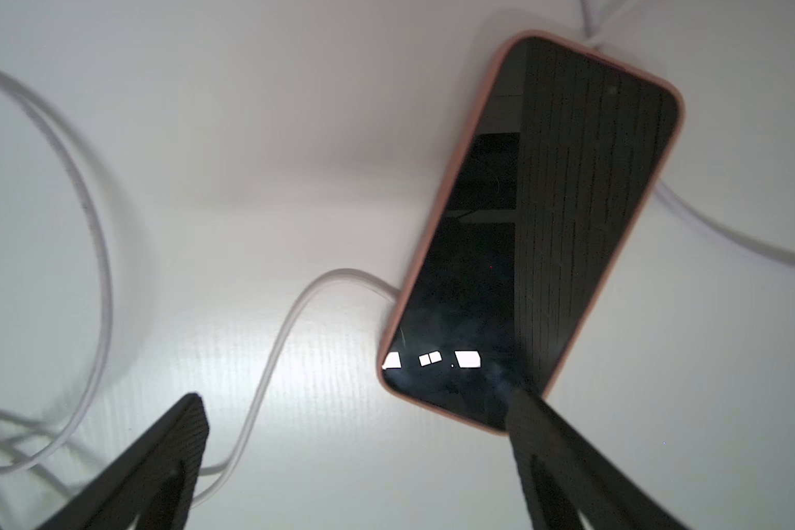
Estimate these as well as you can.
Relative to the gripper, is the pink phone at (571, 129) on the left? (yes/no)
No
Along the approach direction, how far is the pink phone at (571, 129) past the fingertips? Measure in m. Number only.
0.080
